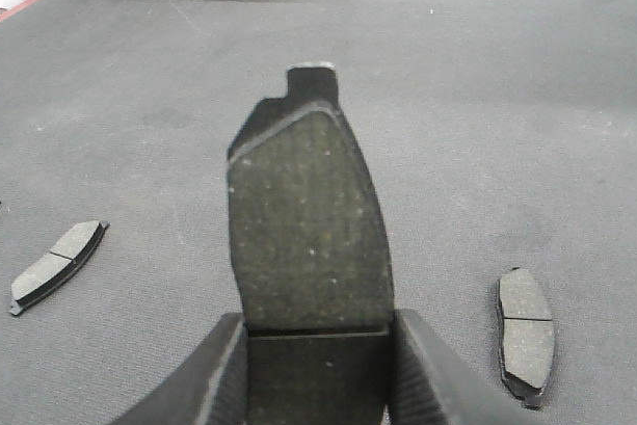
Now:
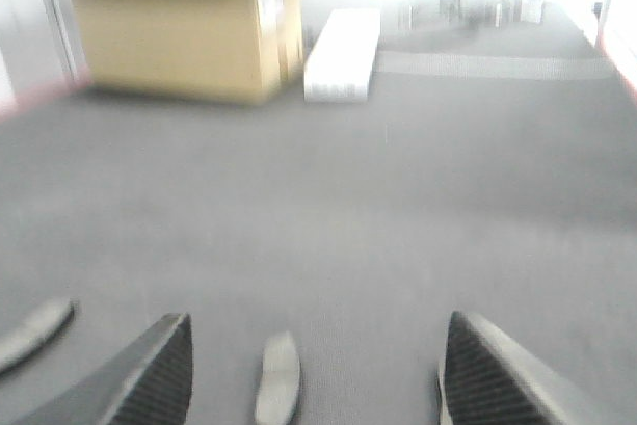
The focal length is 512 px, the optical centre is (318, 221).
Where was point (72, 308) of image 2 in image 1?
[102, 225]
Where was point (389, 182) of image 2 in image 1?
[438, 71]
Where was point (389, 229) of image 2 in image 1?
[440, 127]
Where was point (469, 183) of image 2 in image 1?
[532, 68]
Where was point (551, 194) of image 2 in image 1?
[630, 78]
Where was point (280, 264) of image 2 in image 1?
hidden
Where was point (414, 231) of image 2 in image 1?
[469, 128]
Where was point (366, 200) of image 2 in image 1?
[412, 93]
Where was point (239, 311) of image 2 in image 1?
hidden
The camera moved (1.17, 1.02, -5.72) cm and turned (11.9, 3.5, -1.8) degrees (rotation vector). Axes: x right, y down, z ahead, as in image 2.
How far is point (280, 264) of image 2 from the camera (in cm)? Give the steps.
Same point in image 1: hidden, so can't triangulate
Estimated depth ≈ 58.8 cm
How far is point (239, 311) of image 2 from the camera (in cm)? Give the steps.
Same point in image 1: hidden, so can't triangulate
Estimated depth ≈ 52.3 cm
